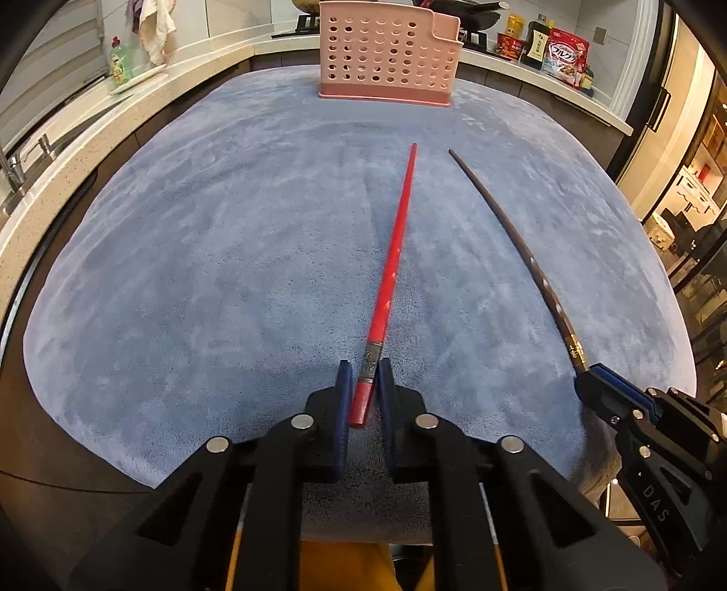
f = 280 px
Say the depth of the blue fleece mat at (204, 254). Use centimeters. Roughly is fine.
I'd estimate 15 cm.
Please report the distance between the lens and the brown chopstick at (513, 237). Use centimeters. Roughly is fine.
Maybe 18 cm.
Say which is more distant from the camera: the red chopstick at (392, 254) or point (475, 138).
It would be point (475, 138).
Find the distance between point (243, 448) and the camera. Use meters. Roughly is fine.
The camera is 0.07 m from point (243, 448).
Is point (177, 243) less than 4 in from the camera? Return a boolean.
False
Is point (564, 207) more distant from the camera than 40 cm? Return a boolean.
False
